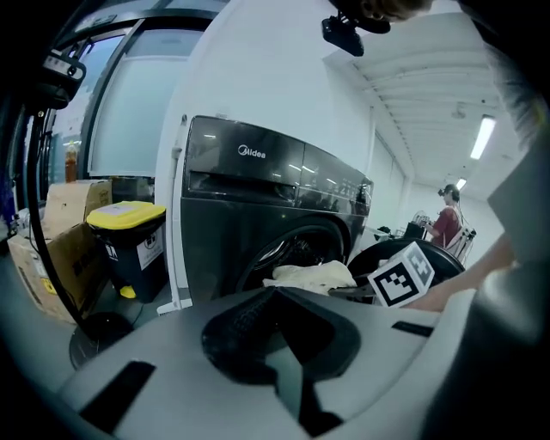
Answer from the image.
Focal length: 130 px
Of the spot at pixel 342,259 and the lettering at 251,152, which is a longer way from the camera? Answer in a sentence.
Answer: Of the pair the spot at pixel 342,259 and the lettering at 251,152, the one farther out is the spot at pixel 342,259.
How far into the scene is the spot at pixel 208,259, counting from the camera? Measure in m. Answer in a sentence.
Answer: The range from the camera to the spot at pixel 208,259 is 0.223 m.
depth of the spot at pixel 176,125
Measure in m. Answer in a sentence.
Answer: Seen from the camera, the spot at pixel 176,125 lies at a depth of 0.599 m.
From this vantage point, how far off is the spot at pixel 381,212? Measure in m. Answer in a sentence.
Answer: The depth of the spot at pixel 381,212 is 2.703 m.
Work out how far the spot at pixel 373,204 is from the camera's viewpoint. Measure in m. Answer in a sentence.
Answer: By my estimate, the spot at pixel 373,204 is 2.293 m from the camera.
